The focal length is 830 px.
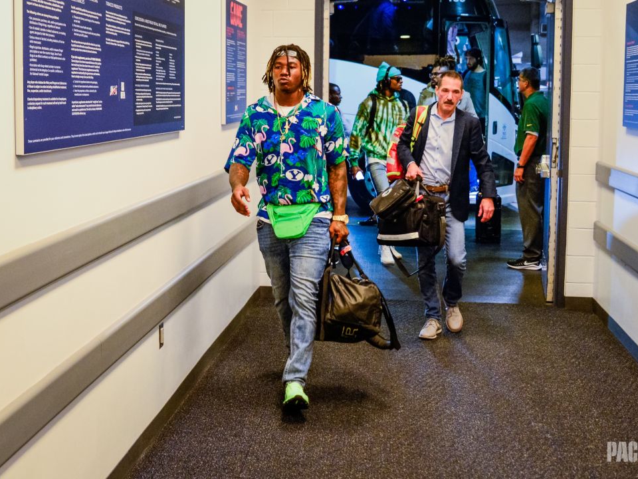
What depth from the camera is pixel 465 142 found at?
505 cm

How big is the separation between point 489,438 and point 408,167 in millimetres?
1947

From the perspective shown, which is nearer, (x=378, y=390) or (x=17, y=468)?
(x=17, y=468)

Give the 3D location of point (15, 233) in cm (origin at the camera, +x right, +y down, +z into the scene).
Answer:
(-79, -2, 219)

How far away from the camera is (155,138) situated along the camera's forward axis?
3.63 meters

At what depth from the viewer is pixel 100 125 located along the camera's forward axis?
9.29 ft

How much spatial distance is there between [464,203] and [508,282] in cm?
218

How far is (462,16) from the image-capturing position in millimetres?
9799

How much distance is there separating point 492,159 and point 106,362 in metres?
8.13

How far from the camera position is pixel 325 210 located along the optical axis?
13.0 ft

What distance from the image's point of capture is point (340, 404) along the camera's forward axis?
407cm

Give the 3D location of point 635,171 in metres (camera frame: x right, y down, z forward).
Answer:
(1.87, -0.40, 4.88)

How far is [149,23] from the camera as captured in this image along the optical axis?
338 centimetres

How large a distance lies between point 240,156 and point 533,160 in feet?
14.2

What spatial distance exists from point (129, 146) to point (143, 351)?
0.84 meters

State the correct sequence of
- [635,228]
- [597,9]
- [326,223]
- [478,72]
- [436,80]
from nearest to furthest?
[326,223] → [635,228] → [597,9] → [436,80] → [478,72]

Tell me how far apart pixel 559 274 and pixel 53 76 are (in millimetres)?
4558

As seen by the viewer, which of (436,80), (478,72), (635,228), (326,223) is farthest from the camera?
(478,72)

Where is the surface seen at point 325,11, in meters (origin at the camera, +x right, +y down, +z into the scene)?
(0.05, -1.68, 6.15)

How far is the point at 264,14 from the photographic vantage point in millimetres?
6204

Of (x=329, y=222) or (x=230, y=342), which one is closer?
(x=329, y=222)

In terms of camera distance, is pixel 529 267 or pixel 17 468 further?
pixel 529 267

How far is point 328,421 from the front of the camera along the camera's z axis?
12.6ft
